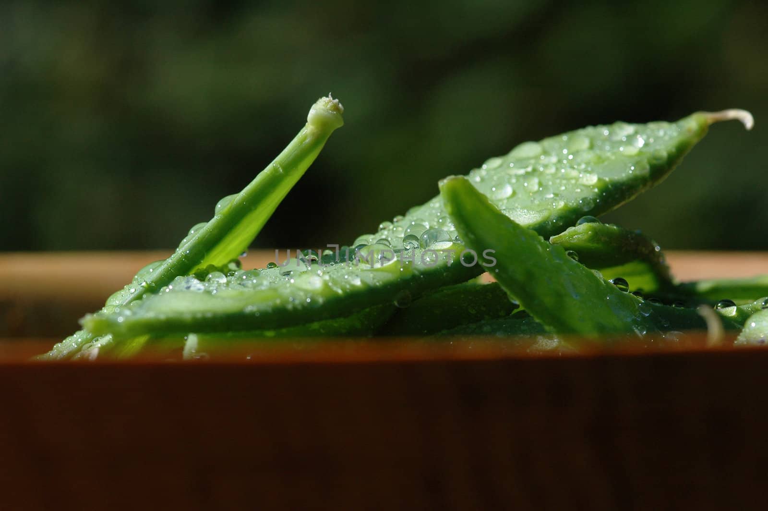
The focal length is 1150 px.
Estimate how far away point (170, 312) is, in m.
0.10
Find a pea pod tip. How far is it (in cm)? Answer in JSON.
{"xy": [731, 116], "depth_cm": 13.7}
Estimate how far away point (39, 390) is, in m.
0.09
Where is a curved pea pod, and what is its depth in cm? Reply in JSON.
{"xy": [429, 230], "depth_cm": 11.6}
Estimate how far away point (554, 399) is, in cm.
8.9
